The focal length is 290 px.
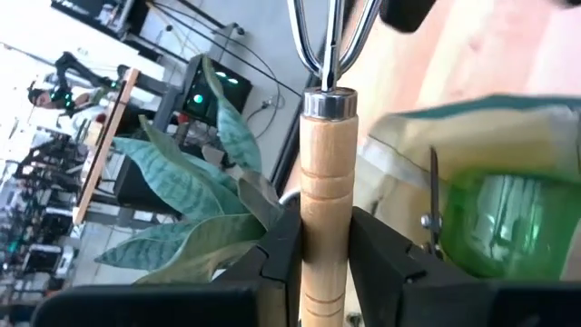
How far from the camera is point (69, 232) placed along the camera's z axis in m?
3.48

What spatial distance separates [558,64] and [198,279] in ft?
1.02

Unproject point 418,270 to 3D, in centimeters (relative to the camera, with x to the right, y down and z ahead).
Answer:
(2.6, 2.2, 6.1)

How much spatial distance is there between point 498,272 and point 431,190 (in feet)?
0.20

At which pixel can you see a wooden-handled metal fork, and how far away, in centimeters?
(324, 136), 8.1 centimeters

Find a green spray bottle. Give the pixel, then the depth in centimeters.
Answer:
(508, 218), 16.9 centimeters

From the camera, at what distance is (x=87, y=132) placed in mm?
2244

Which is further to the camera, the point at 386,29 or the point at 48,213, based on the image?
the point at 48,213

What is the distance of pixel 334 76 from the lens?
0.08 metres

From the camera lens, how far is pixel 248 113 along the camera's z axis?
99.63 inches

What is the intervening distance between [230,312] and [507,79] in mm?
309

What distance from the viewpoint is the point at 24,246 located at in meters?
3.31

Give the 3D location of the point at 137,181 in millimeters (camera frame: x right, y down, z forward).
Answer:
(-1105, 106, 2081)

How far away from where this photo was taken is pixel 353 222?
9.1 cm

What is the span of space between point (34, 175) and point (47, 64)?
1188mm

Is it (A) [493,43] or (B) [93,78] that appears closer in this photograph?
(A) [493,43]

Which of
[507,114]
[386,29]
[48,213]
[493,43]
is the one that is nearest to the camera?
[507,114]

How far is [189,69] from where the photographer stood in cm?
246.9

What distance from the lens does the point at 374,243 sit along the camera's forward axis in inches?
2.93
